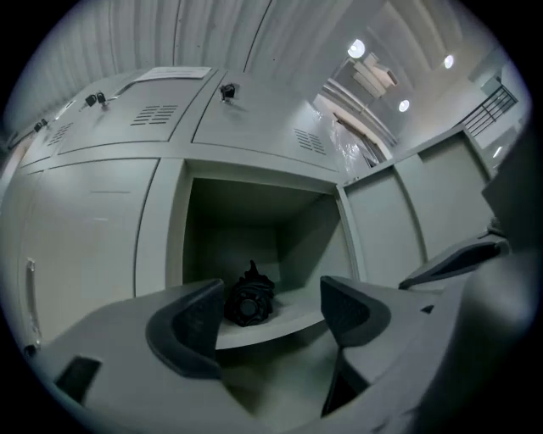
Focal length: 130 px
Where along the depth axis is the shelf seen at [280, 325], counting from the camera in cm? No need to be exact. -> 15
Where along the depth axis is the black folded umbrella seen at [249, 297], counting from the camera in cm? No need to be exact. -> 16
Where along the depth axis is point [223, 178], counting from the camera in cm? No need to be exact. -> 16
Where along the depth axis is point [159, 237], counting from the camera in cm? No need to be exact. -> 9
